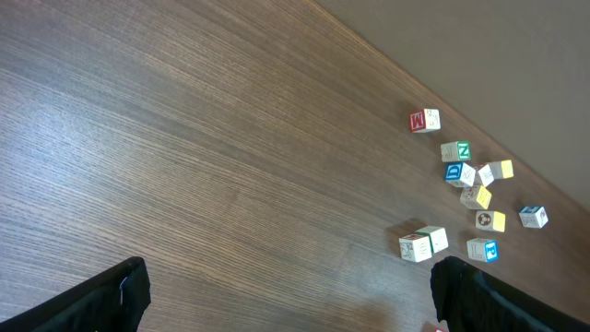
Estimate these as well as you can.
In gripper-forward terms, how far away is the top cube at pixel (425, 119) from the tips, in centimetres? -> The top cube at pixel (425, 119) is 35.5 cm ahead.
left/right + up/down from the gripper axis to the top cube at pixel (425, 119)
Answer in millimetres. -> The in-plane displacement from the gripper axis to the top cube at pixel (425, 119) amounts to 191 mm to the right and 59 mm down.
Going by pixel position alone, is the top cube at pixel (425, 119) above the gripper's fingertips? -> Yes.
